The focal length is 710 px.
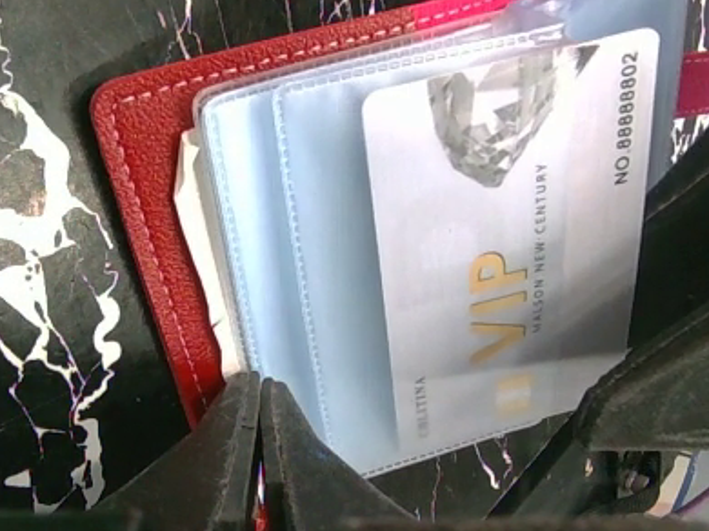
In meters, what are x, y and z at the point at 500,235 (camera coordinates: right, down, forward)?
(0.028, -0.006, 0.143)

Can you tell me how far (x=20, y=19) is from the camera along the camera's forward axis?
10.3cm

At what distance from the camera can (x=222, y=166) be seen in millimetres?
125

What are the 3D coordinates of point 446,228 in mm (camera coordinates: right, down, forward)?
(17, -7, 140)

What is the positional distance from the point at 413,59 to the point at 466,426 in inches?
3.29

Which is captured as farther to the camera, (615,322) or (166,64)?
(615,322)

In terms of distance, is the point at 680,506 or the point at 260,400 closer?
the point at 260,400

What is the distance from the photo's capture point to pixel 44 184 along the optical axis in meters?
0.11

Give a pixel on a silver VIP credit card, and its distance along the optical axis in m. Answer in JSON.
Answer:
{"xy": [508, 230], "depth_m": 0.143}

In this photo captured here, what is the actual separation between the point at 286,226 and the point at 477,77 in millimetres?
42

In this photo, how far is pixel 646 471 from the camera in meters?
0.36

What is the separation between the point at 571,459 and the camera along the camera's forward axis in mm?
318

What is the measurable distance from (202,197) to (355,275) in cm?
3.4

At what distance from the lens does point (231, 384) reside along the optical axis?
13.3 cm

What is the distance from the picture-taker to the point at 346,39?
131mm

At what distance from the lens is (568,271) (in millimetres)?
151

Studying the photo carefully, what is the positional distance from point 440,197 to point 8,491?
0.306ft
